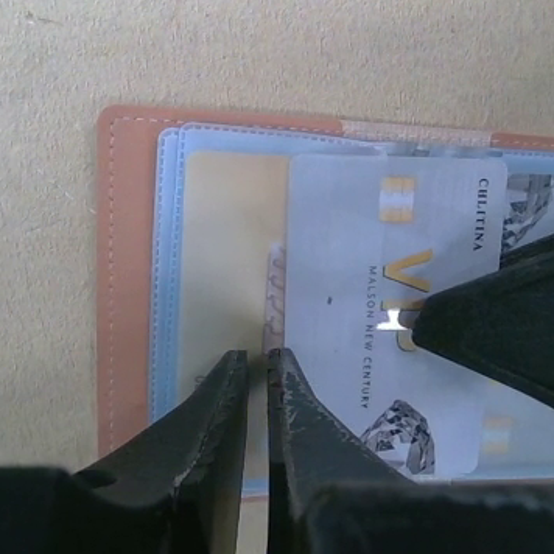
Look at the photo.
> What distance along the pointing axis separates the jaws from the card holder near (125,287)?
1.5 cm
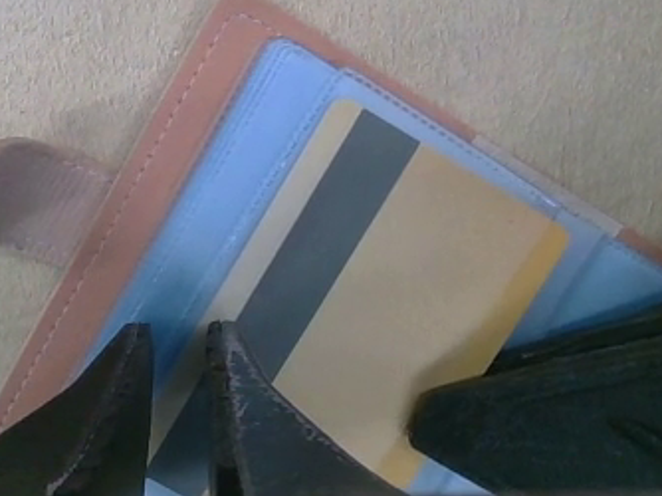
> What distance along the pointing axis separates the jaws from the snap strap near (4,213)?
1.7 cm
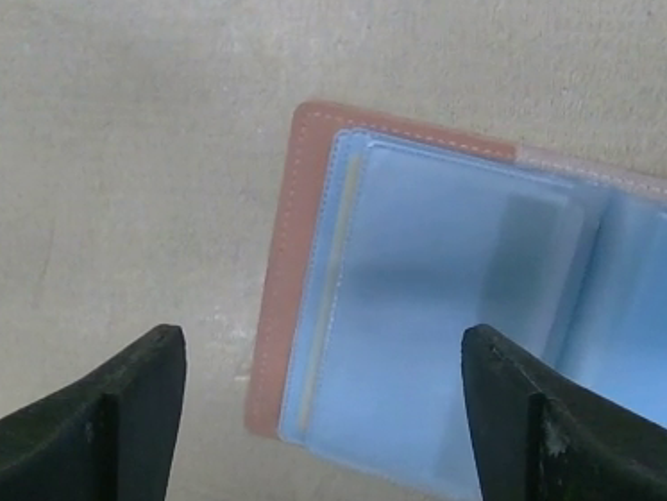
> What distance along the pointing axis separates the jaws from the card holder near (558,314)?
2.3 cm
